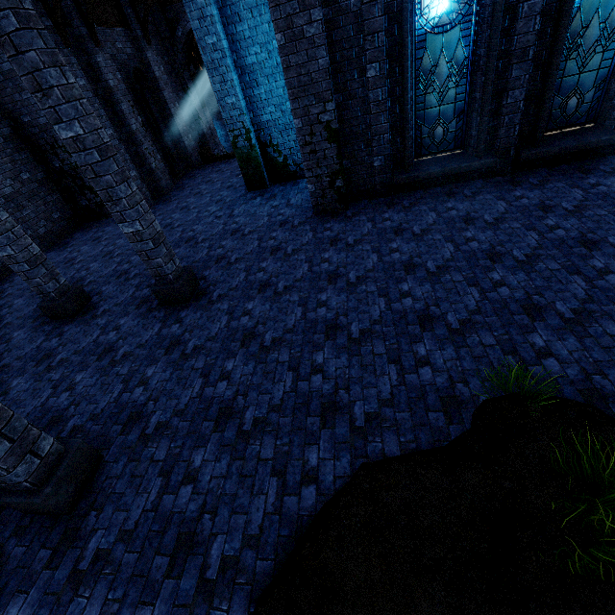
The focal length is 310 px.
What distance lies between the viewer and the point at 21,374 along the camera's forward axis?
6.12m

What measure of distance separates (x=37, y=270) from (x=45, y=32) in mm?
4492

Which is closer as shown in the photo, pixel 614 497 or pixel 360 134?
pixel 614 497

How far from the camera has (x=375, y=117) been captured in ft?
24.5

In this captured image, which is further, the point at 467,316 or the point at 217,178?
the point at 217,178

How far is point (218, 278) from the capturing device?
729 centimetres

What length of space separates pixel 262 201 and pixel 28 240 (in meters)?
6.45

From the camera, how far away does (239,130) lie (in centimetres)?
1037

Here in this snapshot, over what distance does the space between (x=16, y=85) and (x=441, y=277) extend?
14.7 metres

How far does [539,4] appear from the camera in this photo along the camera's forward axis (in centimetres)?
600

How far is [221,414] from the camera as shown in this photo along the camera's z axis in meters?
4.36

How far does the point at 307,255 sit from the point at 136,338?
404 cm

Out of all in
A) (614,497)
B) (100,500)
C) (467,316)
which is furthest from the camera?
(467,316)

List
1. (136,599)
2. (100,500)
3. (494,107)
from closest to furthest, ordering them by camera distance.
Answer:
(136,599) → (100,500) → (494,107)

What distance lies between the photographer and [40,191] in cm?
1177

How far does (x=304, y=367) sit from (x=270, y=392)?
2.03ft

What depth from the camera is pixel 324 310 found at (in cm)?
557

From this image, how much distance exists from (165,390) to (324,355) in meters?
2.61

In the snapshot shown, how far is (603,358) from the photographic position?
3756 mm

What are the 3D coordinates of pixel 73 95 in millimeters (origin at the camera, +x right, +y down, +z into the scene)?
(-3484, -3155, 4578)

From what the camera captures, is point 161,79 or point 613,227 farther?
point 161,79

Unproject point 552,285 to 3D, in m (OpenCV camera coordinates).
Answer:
(3.84, -0.34, 4.83)

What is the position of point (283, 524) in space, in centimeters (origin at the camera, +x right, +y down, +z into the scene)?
(-24, 224, 317)
